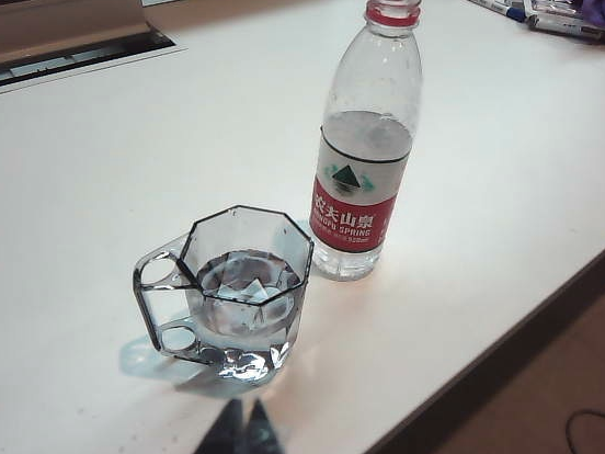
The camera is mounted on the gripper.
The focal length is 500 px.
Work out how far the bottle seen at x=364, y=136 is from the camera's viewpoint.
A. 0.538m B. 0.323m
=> B
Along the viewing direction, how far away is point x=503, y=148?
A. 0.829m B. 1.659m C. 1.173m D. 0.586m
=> D
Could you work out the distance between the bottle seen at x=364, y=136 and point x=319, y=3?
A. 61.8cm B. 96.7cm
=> A
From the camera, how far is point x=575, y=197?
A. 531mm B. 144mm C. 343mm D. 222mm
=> A
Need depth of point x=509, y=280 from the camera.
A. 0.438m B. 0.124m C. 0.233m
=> A
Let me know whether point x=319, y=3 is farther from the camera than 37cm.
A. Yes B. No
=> A
